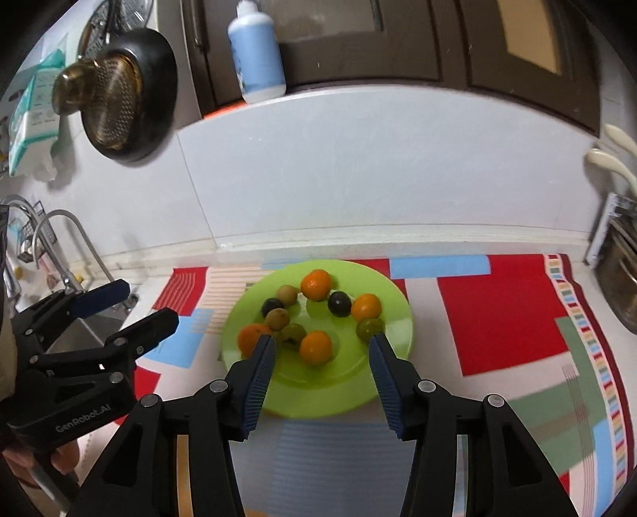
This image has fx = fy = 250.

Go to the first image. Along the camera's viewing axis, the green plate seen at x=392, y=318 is 0.260 m out.
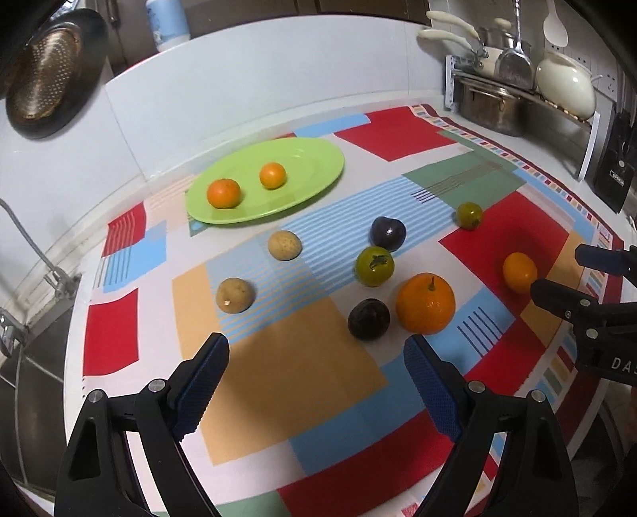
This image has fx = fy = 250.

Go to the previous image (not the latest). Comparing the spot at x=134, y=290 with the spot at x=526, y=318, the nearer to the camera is the spot at x=526, y=318.
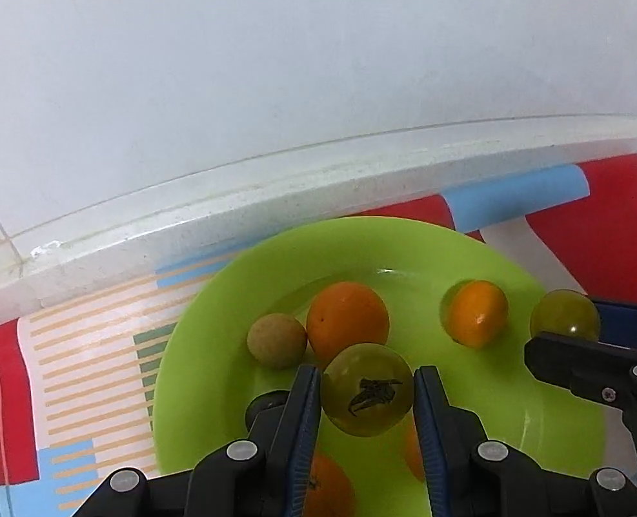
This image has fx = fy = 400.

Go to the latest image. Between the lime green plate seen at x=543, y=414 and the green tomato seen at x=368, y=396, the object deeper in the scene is the lime green plate.
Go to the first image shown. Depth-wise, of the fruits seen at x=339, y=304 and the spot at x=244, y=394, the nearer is the spot at x=244, y=394.
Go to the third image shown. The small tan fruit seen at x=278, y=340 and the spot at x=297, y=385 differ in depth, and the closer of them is the spot at x=297, y=385.
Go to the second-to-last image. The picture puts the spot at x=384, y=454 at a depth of 0.106 m.
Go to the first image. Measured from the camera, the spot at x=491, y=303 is 0.263 m away.
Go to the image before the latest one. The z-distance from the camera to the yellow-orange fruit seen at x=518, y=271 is 0.139 m.
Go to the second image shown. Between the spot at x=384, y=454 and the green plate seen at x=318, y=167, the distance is 0.304 m.
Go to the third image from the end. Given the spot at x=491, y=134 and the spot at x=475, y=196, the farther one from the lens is the spot at x=475, y=196.
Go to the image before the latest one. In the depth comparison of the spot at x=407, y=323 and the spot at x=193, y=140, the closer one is the spot at x=407, y=323.
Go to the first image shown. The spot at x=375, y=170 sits 0.278 m from the camera.
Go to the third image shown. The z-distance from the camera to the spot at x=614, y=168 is 0.301 m.
